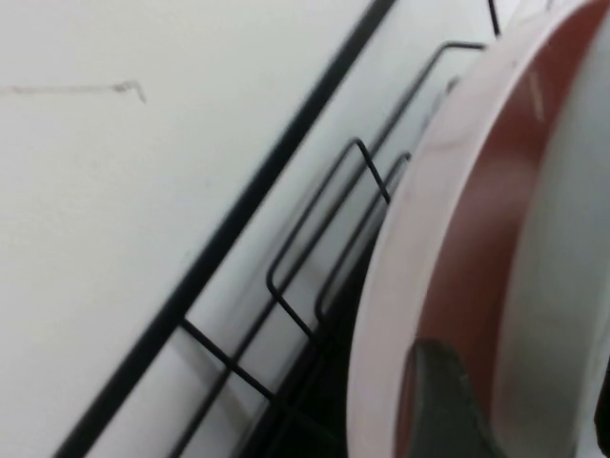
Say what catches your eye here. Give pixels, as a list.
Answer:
- pink plate (400,248)
- grey plate (562,239)

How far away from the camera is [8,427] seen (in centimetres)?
21.8

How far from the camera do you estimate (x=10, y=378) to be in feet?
0.70

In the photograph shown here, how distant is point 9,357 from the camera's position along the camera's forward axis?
0.21m

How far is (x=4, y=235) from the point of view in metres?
0.20

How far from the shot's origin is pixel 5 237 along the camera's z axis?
0.656ft

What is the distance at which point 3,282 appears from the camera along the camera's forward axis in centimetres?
20.3

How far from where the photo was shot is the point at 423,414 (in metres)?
0.08

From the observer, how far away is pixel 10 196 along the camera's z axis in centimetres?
19.7
